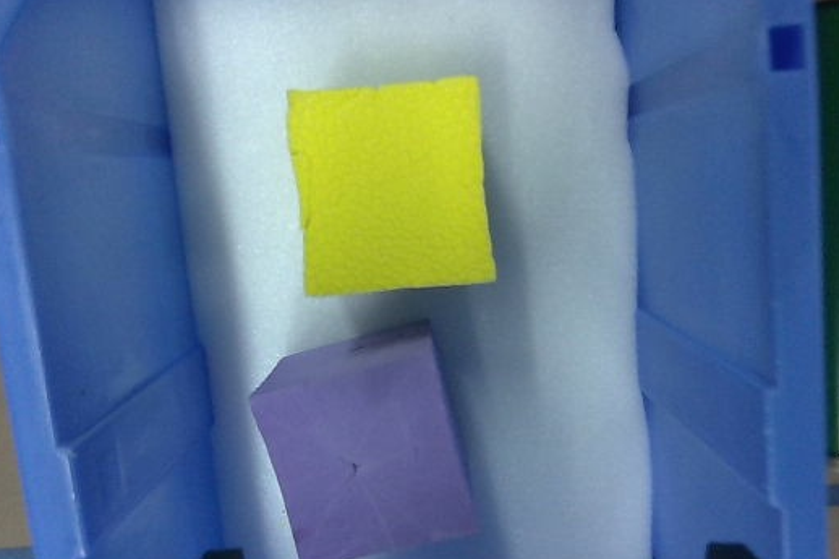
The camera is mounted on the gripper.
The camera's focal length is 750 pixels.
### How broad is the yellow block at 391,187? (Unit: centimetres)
5.4 centimetres

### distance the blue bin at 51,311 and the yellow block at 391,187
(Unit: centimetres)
9.8 centimetres

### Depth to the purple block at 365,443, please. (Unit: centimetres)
23.5 centimetres

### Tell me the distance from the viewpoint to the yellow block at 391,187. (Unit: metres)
0.219 metres

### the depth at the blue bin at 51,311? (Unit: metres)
0.195 metres

